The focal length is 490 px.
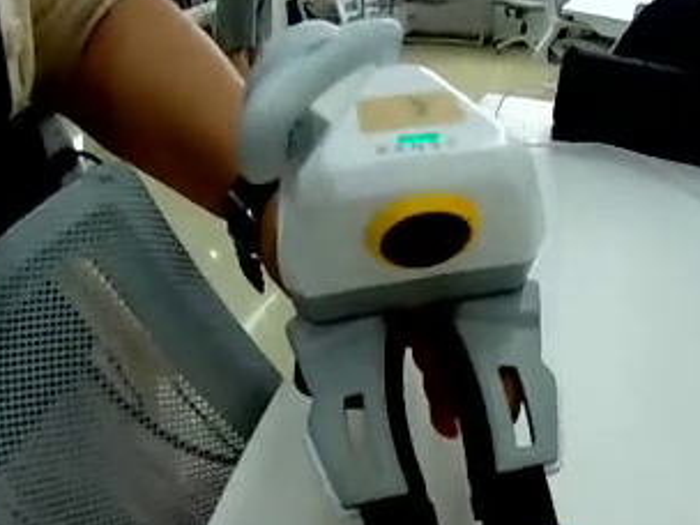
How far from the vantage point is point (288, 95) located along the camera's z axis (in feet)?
0.391

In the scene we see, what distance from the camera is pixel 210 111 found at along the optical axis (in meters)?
0.233

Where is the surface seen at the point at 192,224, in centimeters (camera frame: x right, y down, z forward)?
(-73.9, -19.9, 218.7)

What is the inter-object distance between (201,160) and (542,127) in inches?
17.58

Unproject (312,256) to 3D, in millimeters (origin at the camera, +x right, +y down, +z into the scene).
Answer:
(-10, -2, 126)

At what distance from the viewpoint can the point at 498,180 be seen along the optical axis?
107 millimetres

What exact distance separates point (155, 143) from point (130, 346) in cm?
10.9

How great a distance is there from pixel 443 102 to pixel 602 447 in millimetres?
198

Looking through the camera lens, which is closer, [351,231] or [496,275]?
[351,231]

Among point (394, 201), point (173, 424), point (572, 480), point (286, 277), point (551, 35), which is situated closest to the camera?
point (394, 201)

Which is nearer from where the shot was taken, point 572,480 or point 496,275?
point 496,275

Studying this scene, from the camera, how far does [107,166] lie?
23.1 centimetres

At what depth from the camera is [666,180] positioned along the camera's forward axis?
433 mm

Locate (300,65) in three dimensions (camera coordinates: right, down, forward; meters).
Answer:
(-0.016, -0.051, 0.120)

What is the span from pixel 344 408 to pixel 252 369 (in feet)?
0.487

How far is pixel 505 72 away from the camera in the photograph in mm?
3388

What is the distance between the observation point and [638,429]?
216 mm

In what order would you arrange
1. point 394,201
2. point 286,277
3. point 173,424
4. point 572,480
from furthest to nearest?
point 173,424 > point 572,480 > point 286,277 > point 394,201

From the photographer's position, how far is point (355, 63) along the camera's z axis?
0.418ft

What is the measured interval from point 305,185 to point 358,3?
4.267m

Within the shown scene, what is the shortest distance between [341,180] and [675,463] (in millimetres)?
225

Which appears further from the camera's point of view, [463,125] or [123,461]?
[123,461]

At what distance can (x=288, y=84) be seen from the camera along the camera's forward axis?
4.68 inches
